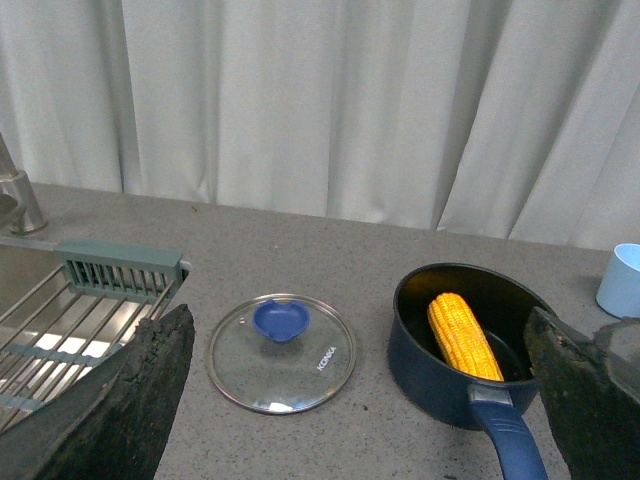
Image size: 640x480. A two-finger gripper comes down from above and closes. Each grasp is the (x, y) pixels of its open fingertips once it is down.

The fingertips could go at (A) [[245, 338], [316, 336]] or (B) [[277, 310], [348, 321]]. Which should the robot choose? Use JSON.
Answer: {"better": "A", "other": "slips"}

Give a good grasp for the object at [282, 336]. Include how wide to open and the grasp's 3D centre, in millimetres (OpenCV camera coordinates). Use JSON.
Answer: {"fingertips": [[243, 339], [318, 338]], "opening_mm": 81, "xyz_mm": [-42, 101, 437]}

